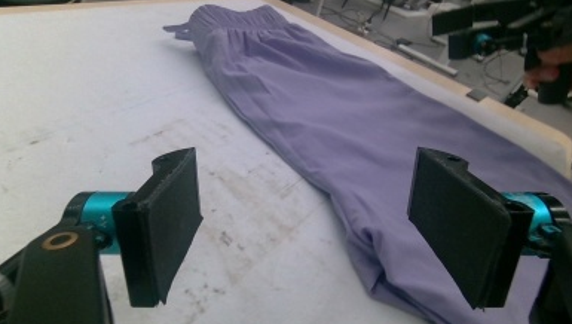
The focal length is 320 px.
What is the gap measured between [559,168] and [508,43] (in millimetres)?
144

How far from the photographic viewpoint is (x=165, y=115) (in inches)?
9.83

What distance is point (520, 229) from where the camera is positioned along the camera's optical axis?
7.0cm

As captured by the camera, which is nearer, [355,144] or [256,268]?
[256,268]

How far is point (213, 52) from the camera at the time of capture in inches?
11.99

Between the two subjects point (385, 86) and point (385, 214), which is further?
point (385, 86)

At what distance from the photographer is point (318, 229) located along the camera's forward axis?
0.653 feet

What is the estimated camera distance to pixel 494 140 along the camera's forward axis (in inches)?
12.74

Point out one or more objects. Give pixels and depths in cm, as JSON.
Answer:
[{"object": "hem", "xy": [376, 262], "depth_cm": 18.5}]

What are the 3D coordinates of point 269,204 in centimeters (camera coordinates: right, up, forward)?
(-1.1, -2.7, 20.5)

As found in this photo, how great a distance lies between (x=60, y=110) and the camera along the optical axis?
22.5 centimetres

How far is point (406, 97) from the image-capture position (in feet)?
1.15

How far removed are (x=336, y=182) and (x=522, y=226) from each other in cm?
15.1

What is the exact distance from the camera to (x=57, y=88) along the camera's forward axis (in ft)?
0.80

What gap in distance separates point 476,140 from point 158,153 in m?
0.29

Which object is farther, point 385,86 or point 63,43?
point 385,86

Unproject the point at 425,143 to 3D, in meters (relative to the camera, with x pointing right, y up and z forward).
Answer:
(0.130, 0.017, 0.304)
